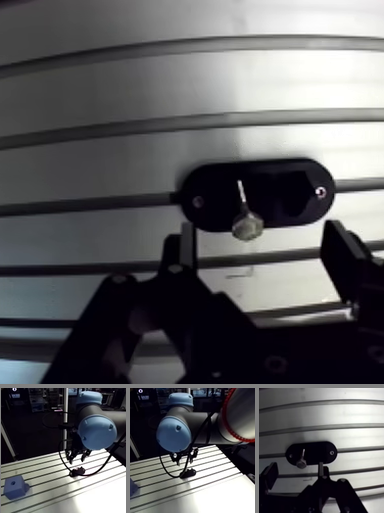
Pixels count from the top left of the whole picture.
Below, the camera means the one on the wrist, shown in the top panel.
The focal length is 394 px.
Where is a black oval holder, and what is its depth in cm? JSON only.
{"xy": [293, 194], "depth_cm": 25.0}
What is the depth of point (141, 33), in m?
0.23
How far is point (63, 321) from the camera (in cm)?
29.9
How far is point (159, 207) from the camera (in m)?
0.27
